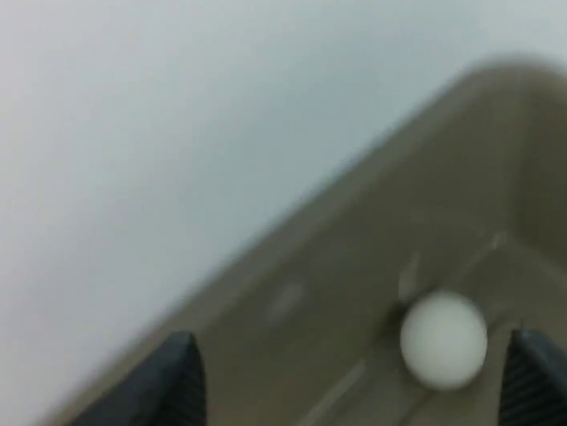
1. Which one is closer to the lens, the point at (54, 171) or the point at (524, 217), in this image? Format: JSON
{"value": "point at (54, 171)"}
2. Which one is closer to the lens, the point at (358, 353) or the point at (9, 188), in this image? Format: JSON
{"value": "point at (9, 188)"}
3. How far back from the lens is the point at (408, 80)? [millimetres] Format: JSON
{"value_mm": 297}
